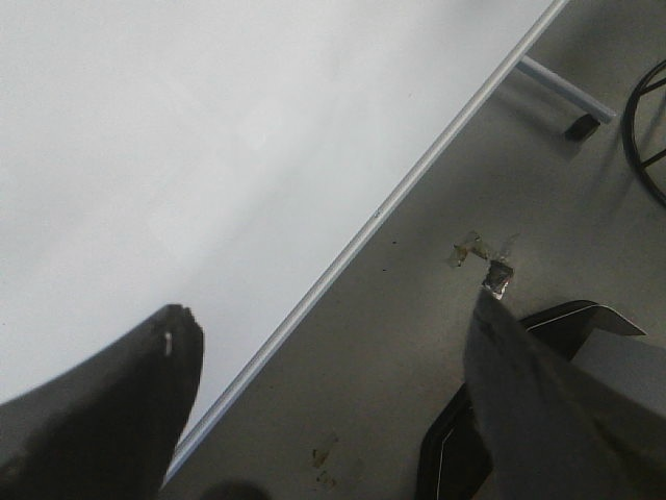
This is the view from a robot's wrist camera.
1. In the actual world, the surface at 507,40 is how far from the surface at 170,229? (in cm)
36.1
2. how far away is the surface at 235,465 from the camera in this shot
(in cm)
103.4
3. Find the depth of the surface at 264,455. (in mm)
1037
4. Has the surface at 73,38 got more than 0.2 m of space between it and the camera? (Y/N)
Y
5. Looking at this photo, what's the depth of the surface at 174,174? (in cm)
32.6
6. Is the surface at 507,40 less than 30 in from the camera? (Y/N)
Y
